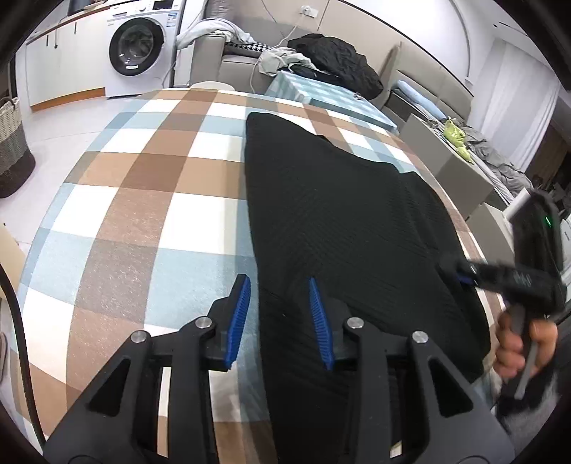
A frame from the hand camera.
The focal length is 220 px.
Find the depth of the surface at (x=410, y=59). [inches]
Roughly 70.6 inches
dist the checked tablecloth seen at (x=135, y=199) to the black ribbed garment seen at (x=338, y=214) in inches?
Roughly 8.5 inches
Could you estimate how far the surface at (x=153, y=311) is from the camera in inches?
Roughly 5.4 inches
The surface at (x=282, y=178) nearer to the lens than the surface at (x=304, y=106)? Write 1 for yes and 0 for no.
1
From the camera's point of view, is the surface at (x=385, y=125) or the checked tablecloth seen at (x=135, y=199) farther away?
The surface at (x=385, y=125)
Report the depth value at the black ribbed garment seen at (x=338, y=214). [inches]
Roughly 8.9 inches
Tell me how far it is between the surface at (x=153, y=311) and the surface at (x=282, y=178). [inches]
Roughly 7.1 inches
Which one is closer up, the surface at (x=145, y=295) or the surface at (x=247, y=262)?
The surface at (x=145, y=295)
